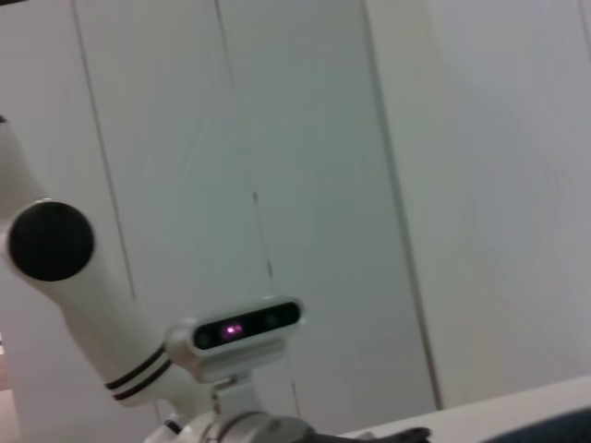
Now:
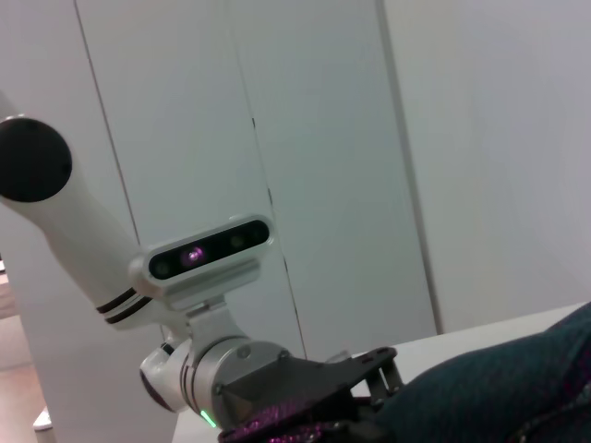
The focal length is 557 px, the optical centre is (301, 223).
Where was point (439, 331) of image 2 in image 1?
[438, 407]
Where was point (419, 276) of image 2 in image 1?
[417, 349]
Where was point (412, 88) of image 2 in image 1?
[405, 165]
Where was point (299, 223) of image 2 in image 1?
[297, 295]
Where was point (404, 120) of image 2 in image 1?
[398, 195]
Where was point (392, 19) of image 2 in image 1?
[386, 103]
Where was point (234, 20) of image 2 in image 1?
[236, 103]
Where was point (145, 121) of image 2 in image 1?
[148, 196]
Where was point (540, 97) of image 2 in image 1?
[527, 177]
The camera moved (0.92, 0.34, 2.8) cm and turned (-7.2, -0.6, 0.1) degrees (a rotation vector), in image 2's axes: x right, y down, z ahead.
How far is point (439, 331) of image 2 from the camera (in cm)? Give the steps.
Match in image 1: (438, 407)
Lens distortion: small
Corrected for the turn = (438, 407) rotated by (7.2, 0.6, -0.1) degrees = (440, 332)
Shift in x = 440 - 439 = 1 px, too small to triangulate
Depth by eye ~ 149.0 cm
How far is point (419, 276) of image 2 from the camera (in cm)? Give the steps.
Match in image 1: (417, 349)
Lens distortion: small
Corrected for the turn = (417, 349) rotated by (7.2, 0.6, -0.1) degrees = (421, 277)
Shift in x = 421 - 419 = 2 px, too small to triangulate
Depth by eye ~ 145.7 cm
